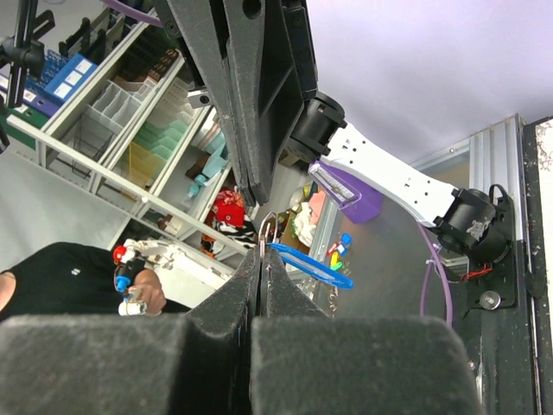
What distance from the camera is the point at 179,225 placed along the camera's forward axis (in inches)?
90.07

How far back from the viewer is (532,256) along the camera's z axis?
51.0 cm

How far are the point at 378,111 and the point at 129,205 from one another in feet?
6.351

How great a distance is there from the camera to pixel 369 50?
64.2 centimetres

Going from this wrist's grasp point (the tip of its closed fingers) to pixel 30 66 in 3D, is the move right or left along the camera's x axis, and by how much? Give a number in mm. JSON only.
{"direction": "left", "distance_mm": 444}

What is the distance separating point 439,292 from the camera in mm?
600

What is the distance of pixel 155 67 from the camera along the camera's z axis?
230.7 cm

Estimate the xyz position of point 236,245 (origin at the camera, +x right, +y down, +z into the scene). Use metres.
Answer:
(-0.264, 0.222, 2.111)

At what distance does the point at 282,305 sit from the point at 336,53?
26.84 inches

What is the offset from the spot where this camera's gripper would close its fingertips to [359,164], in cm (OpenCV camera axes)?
(12.1, -8.4, 33.7)

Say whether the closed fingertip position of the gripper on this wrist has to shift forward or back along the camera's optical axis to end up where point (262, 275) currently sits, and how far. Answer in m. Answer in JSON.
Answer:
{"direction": "back", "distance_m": 0.042}

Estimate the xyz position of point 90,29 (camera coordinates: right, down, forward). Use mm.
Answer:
(-1220, -1161, 2168)

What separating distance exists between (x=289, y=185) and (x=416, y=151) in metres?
2.307

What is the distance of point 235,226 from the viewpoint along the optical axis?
2.143 m

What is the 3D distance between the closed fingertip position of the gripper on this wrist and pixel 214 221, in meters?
2.098

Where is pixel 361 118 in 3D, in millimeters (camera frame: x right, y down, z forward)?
(192, -212, 787)

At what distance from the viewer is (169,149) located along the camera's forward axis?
2.155 m

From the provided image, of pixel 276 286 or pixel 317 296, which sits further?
pixel 317 296

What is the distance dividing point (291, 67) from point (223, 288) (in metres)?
0.130

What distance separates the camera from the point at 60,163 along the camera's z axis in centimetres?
208.8

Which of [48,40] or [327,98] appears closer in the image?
[327,98]

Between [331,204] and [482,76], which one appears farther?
[331,204]

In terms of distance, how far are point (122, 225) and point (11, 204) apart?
2.056 feet

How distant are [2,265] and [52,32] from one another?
1476 mm

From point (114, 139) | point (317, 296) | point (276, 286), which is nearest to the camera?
point (276, 286)

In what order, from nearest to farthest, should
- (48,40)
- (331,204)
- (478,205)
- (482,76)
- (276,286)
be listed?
(276,286), (478,205), (482,76), (331,204), (48,40)

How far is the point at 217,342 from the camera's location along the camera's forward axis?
0.043 meters
